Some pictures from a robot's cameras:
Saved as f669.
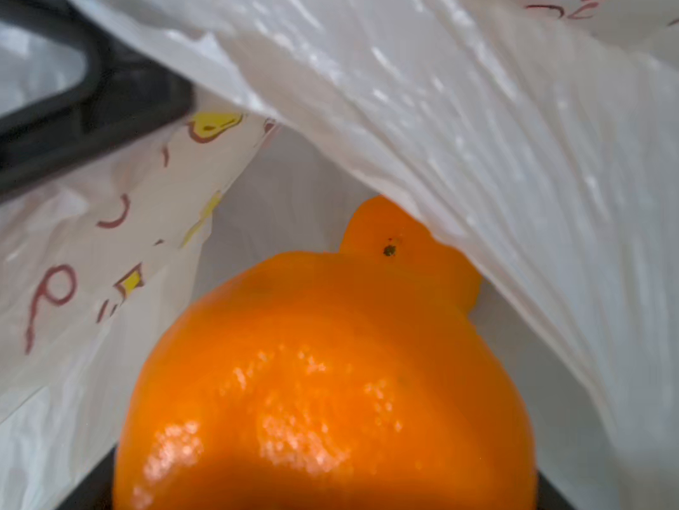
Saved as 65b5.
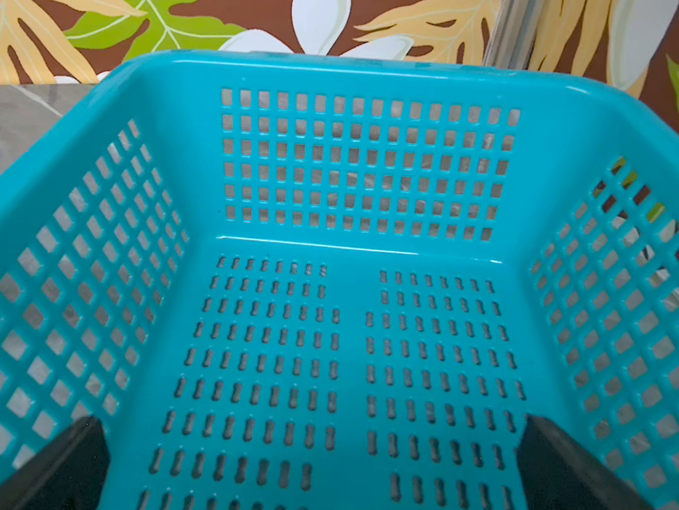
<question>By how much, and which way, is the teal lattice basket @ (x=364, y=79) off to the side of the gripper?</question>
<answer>2.7 centimeters to the right.</answer>
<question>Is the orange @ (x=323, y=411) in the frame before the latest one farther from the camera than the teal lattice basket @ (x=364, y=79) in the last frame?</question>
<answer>Nope.</answer>
